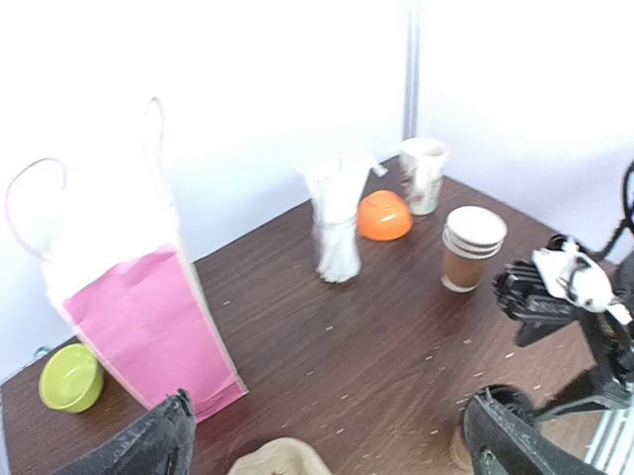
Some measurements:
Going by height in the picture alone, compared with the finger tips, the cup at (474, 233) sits higher.
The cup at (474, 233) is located 41.5 cm from the end effector's fingertips.
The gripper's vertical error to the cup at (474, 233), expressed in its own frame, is 8.1 cm down.
